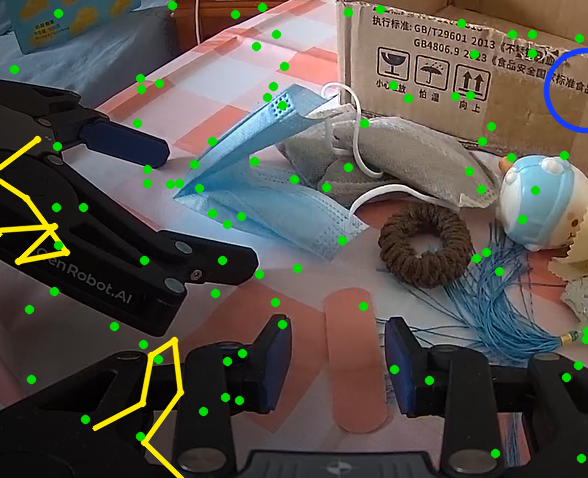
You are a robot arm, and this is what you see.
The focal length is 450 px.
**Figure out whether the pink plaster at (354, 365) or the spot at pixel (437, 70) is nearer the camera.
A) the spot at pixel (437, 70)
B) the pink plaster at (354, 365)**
B) the pink plaster at (354, 365)

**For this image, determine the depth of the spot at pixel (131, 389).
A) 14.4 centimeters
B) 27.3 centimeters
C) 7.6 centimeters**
C) 7.6 centimeters

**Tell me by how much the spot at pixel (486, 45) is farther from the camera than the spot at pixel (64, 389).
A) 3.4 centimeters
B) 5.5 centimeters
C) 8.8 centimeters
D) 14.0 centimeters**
D) 14.0 centimeters

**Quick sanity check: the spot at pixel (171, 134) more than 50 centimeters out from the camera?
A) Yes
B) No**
B) No

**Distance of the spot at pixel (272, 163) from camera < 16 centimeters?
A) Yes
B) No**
B) No

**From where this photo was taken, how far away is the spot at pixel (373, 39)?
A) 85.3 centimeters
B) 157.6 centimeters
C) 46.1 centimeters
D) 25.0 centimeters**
D) 25.0 centimeters

